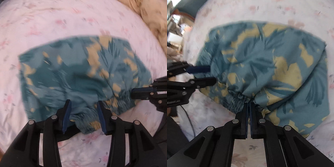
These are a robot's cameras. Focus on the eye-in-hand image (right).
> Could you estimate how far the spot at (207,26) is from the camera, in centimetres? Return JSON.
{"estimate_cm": 23}
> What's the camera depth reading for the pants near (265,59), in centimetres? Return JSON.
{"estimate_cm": 12}
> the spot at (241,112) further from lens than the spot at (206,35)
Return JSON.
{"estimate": false}
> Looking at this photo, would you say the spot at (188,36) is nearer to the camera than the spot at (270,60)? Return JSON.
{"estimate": false}
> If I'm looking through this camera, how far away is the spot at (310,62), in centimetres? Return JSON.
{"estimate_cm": 9}
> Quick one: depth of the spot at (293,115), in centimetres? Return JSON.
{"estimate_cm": 11}
